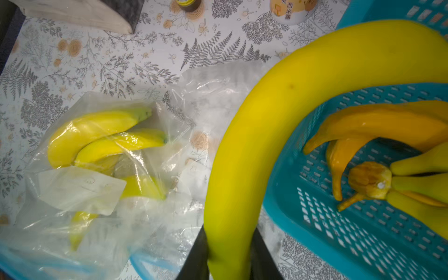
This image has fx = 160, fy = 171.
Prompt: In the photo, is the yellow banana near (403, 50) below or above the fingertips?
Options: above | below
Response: above

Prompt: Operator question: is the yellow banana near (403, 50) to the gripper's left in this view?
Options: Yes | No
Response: No

